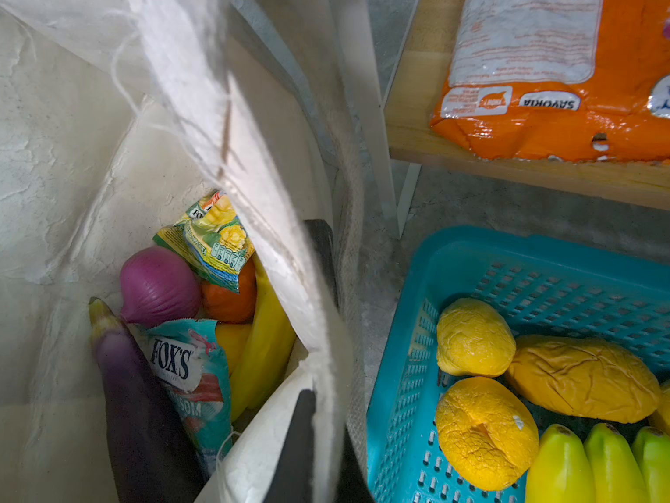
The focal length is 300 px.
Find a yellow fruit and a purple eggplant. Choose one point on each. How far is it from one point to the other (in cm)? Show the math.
Yellow fruit: pixel (486, 427), depth ~ 19.9 cm
Purple eggplant: pixel (156, 471), depth ~ 19.9 cm
Gap across the image ~ 22.4 cm
Depth gap = 19.9 - 19.9 = 0.0 cm
Distance = sqrt(gap across the image**2 + depth gap**2) = sqrt(22.4**2 + 0.0**2) = 22.4 cm
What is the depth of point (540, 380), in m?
0.205
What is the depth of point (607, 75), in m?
0.120
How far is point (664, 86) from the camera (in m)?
0.113
